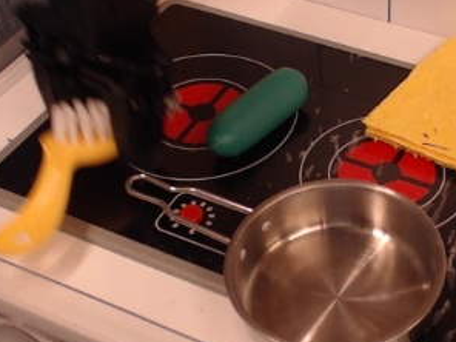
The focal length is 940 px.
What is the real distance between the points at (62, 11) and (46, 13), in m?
0.036
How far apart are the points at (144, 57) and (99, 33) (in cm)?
2.5
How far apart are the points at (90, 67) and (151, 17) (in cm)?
4.0
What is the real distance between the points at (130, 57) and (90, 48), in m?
0.021
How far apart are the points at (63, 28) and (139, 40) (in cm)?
3.6
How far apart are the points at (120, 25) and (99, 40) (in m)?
0.015
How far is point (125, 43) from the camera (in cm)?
45.4
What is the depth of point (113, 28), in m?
0.453
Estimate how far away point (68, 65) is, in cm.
47.8
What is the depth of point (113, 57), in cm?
44.5
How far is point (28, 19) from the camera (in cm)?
47.1
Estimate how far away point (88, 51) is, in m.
0.450
